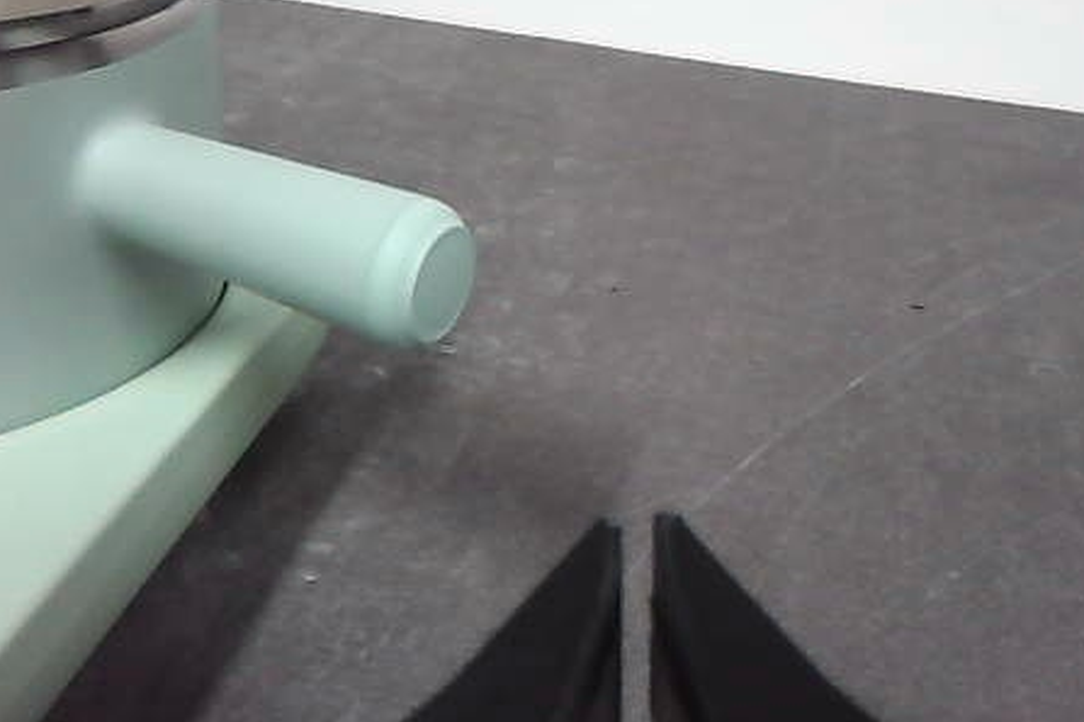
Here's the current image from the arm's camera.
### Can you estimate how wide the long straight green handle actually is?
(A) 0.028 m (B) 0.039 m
A

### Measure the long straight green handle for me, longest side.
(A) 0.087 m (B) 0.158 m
A

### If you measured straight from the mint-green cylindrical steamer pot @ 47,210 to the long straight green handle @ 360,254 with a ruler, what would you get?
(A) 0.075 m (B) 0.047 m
A

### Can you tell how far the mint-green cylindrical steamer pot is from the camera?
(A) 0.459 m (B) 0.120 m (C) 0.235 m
C

